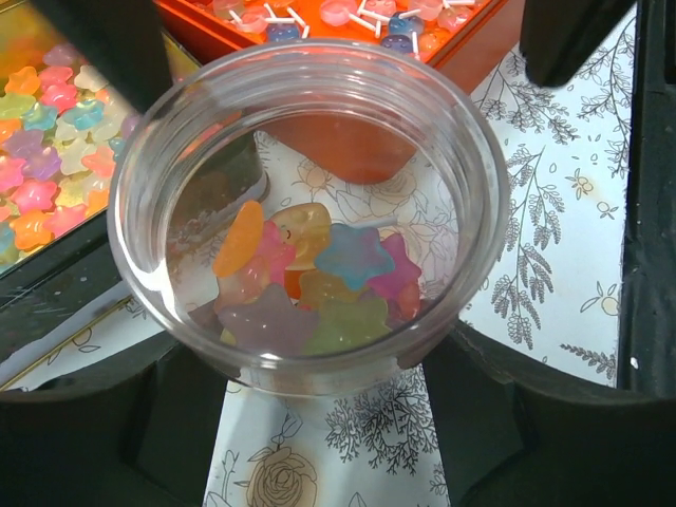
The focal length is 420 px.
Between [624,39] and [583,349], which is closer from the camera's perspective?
[583,349]

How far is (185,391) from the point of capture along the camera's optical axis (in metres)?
0.10

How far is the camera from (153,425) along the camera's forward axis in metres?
0.08

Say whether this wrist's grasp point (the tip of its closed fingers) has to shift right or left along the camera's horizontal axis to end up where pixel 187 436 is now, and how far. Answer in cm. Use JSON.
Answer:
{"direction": "left", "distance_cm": 3.3}

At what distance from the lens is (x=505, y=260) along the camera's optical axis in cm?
19.1

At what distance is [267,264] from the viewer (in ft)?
0.37

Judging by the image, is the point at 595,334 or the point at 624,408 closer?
the point at 624,408

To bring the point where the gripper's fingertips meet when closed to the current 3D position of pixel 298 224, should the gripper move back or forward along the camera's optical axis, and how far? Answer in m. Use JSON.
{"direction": "back", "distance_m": 0.029}

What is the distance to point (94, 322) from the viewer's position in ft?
0.61

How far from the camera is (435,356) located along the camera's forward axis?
0.12m

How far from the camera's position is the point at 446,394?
0.11m

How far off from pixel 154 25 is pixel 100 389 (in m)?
0.06

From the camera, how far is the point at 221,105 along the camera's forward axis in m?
0.08

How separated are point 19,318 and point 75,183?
0.277ft

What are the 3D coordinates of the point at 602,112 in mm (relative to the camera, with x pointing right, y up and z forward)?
(151, 80, 227)

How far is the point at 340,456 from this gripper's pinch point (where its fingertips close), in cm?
6.0

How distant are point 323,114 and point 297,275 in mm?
43

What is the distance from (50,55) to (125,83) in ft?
0.79

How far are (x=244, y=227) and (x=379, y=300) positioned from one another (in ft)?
0.13

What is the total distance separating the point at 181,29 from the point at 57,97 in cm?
9.3

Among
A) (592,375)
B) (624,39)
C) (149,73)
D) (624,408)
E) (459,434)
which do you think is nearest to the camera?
(624,408)

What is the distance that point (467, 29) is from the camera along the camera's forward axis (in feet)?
0.59

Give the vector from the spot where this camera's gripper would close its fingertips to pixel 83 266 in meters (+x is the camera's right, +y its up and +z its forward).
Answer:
(-0.092, 0.014, 0.007)

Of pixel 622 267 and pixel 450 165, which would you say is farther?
pixel 622 267

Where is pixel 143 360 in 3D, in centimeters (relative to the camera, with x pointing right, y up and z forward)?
(-3.9, -2.2, 8.7)

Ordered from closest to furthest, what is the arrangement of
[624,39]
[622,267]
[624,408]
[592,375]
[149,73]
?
[624,408] → [149,73] → [592,375] → [622,267] → [624,39]

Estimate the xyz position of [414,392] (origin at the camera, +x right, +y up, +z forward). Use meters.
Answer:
(0.034, -0.055, 0.168)
